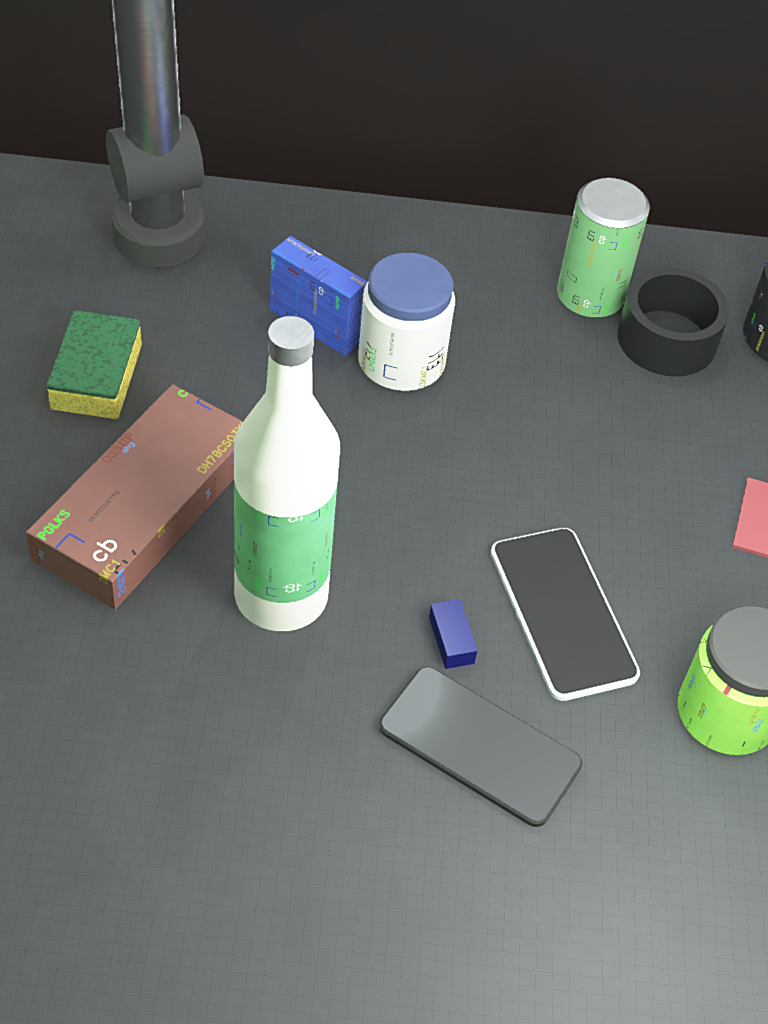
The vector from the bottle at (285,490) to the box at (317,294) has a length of 0.349 m.
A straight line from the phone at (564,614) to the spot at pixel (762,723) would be 0.185 m long.
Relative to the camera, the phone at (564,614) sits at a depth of 1.261 m.
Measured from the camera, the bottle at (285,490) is 1.098 m away.
